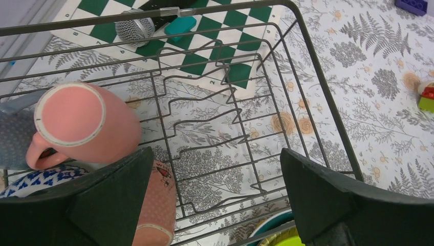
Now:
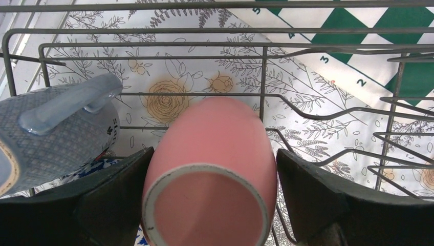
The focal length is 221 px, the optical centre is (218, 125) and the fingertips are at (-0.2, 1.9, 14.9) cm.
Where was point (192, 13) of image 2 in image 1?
[107, 68]
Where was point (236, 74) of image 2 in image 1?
[141, 95]
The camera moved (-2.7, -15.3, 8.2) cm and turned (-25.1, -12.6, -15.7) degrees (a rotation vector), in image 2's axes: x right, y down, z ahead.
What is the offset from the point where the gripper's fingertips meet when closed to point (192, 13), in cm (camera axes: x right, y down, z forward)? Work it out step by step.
Match in image 1: (107, 68)
Lens distortion: small
Corrected for the turn = (107, 68) rotated by (25.1, 12.6, 15.7) degrees = (179, -75)
Disparity in y = -75 - 13 = -88 px
Pixels from centre = -75 - 125 = -200 px
Depth = (focal length * move down - pixels from centre * move ahead) / disparity = (221 * (-15.3) - (-200) * 8.2) / (-88) = (-3381.3 - (-1640)) / (-88) = -1741.3 / (-88) = 19.8 cm
Right of the camera = (x - centre x) * depth / focal length = (192 - 218) * 19.8 / 221 = -2.3 cm
Down from the camera = (y - centre y) * depth / focal length = (13 - 125) * 19.8 / 221 = -10.0 cm
From the fingertips = (right, down, depth) - fingertips = (-2.3, -10.0, 19.8) - (-0.2, 1.9, 14.9) = (-2.1, -11.9, 4.9) cm
Between the fingers? no
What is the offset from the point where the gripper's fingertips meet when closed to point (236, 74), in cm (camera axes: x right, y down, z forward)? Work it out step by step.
Match in image 1: (141, 95)
Lens distortion: small
Corrected for the turn = (141, 95) rotated by (25.1, 12.6, 15.7) degrees = (210, -29)
Disparity in y = -29 - 74 = -103 px
Pixels from centre = -29 - 125 = -154 px
Depth = (focal length * move down - pixels from centre * move ahead) / disparity = (221 * (-15.3) - (-154) * 8.2) / (-103) = (-3381.3 - (-1262.8)) / (-103) = -2118.5 / (-103) = 20.6 cm
Right of the camera = (x - centre x) * depth / focal length = (236 - 218) * 20.6 / 221 = 1.7 cm
Down from the camera = (y - centre y) * depth / focal length = (74 - 125) * 20.6 / 221 = -4.8 cm
From the fingertips = (right, down, depth) - fingertips = (1.7, -4.8, 20.6) - (-0.2, 1.9, 14.9) = (1.9, -6.7, 5.7) cm
Between the fingers? no
